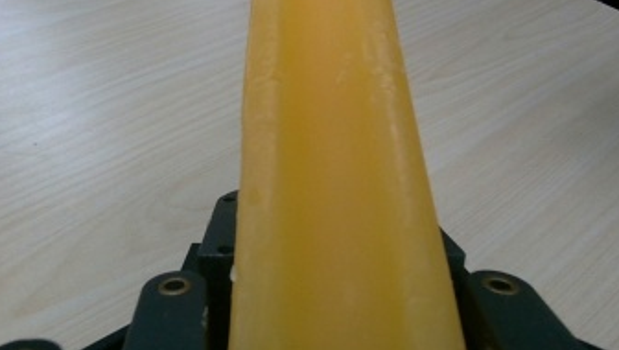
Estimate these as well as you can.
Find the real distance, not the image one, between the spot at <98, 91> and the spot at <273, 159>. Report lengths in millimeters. Just about 244 millimeters.
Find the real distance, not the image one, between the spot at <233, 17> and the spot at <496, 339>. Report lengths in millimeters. Just about 335 millimeters.
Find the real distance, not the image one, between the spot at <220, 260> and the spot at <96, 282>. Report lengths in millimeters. Just about 137 millimeters.
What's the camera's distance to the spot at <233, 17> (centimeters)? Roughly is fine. 34 centimeters, roughly.
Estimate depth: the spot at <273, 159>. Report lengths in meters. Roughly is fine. Roughly 0.08 meters from the viewpoint.
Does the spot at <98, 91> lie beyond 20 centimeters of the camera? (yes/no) yes
